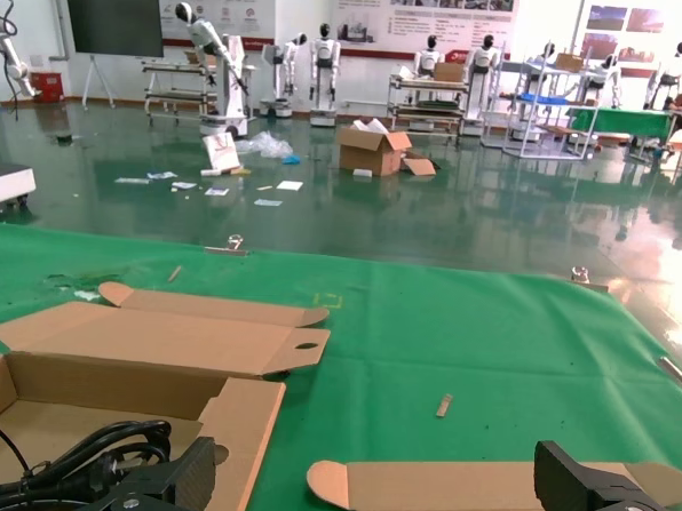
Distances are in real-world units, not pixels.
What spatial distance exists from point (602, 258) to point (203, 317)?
9.232 ft

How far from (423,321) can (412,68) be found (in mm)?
5517

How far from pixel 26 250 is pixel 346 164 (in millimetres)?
3630

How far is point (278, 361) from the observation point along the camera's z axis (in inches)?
17.07

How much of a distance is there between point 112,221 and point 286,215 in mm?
1108

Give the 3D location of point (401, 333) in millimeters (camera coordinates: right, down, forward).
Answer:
(76, 99, 567)

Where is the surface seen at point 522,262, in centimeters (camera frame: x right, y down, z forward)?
(108.1, 4.1, 264.9)

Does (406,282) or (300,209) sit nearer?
(406,282)

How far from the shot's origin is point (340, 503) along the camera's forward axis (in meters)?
0.33

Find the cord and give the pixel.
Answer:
(84, 455)

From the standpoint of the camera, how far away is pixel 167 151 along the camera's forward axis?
440.4cm

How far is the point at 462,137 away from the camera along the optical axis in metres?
5.61

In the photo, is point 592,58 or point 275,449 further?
point 592,58

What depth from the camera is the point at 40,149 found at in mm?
4154

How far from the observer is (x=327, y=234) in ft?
9.43

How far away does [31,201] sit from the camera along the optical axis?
3.02m

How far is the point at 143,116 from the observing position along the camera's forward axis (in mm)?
5749

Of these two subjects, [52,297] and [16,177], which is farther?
[16,177]
